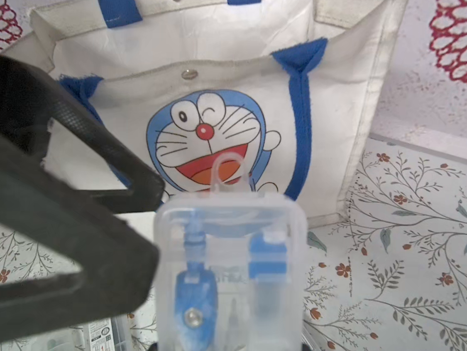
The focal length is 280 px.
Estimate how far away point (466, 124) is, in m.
0.41
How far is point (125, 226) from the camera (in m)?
0.07
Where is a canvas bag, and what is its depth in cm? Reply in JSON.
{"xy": [181, 99], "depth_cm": 22.8}
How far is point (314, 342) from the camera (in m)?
0.28
